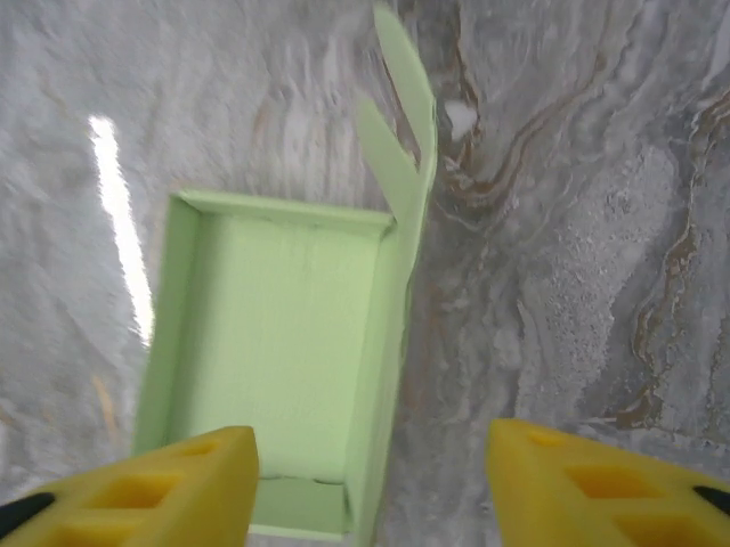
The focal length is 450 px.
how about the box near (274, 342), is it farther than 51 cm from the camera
no
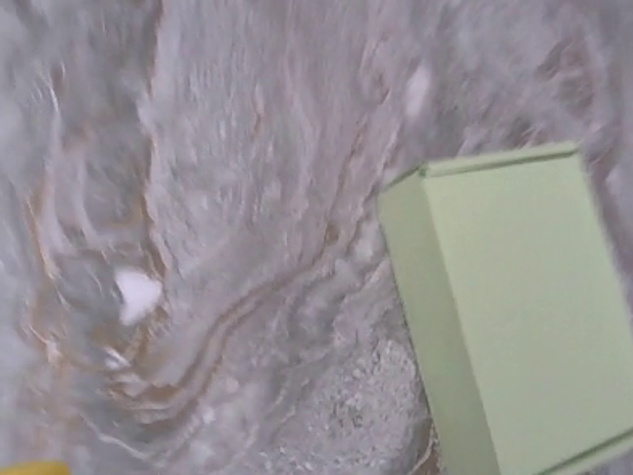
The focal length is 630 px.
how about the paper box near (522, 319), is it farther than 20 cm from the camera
yes
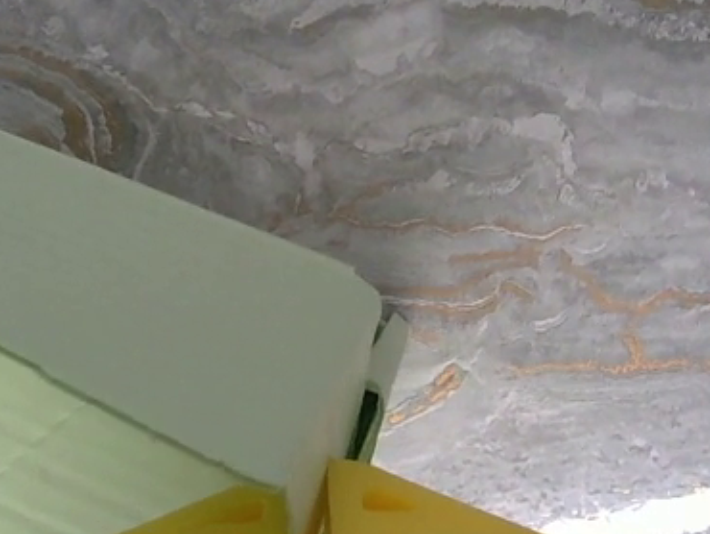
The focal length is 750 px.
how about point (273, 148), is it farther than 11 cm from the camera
yes
